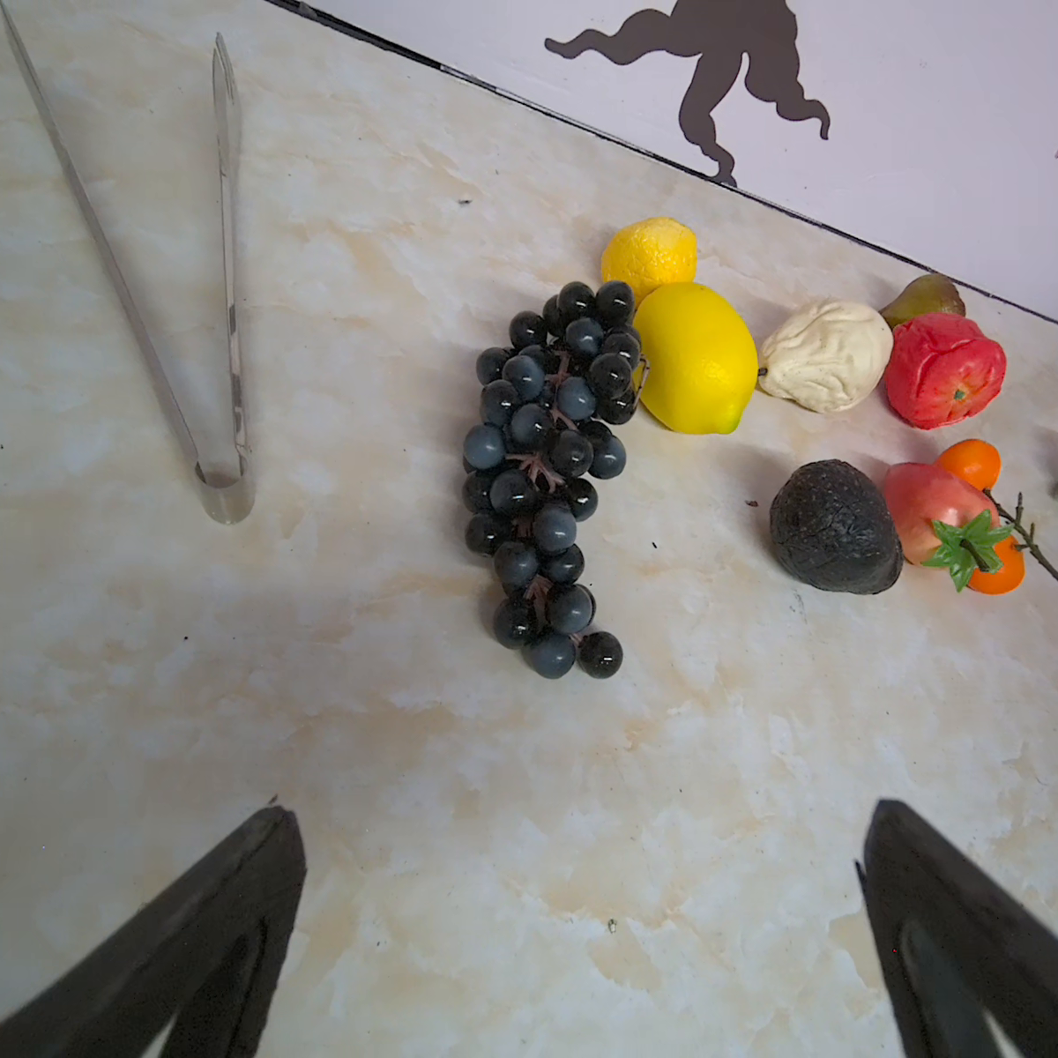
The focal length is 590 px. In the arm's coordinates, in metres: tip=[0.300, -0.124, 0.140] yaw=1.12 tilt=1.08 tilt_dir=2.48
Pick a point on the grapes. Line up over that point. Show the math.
Grapes: pixel (551, 478)
Spot straight below the gripper: (432, 882)
Gap right in the image ≈ 0.028 m
Gap up in the image ≈ 0.137 m
Image right, in the arm's axes = (cos(yaw), sin(yaw)) = (cos(1.12), sin(1.12)) = (0.436, 0.900)
Image up, in the arm's axes = (-sin(yaw), cos(yaw)) = (-0.900, 0.436)
Move = gap right × image right + gap up × image up = 0.028 × (0.436, 0.900) + 0.137 × (-0.900, 0.436) = (-0.111, 0.085) m
Goal = tip + move = (0.300, -0.124) + (-0.111, 0.085) = (0.189, -0.039) m
Distance to move = √((-0.111)² + 0.085²) = 0.140 m
Lined up already (within 0.02 m)? 0.140 ≥ 0.02, so no
